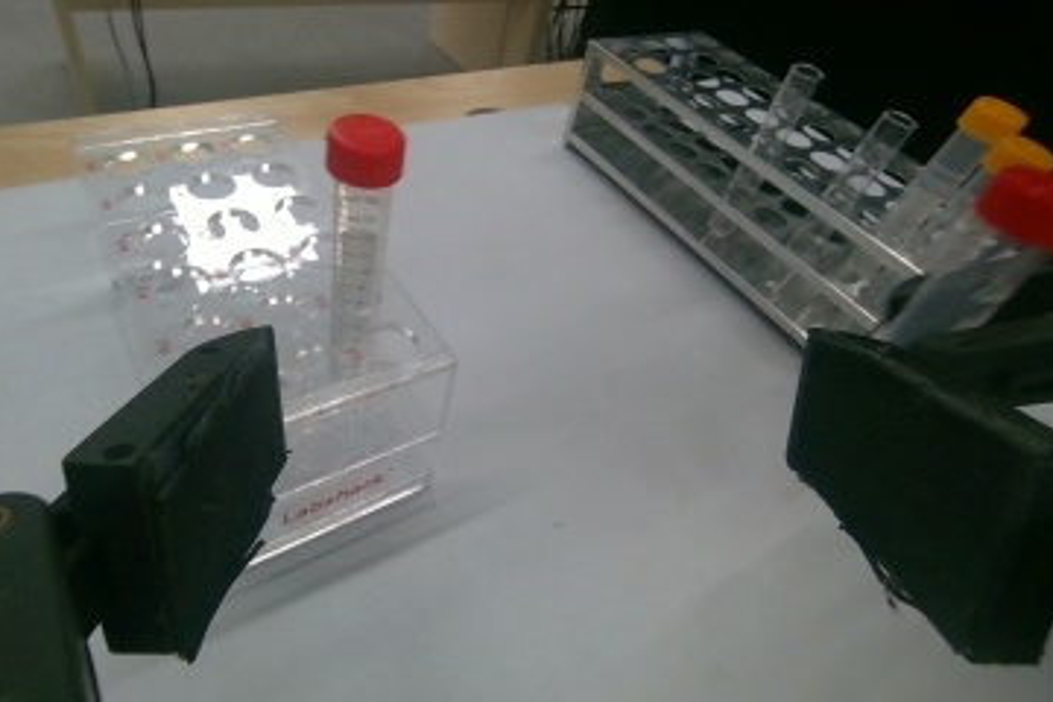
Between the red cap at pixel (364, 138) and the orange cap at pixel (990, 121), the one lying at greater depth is the orange cap.
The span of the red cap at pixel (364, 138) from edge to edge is 2 cm.
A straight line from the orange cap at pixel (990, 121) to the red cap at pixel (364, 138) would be 26 cm long.
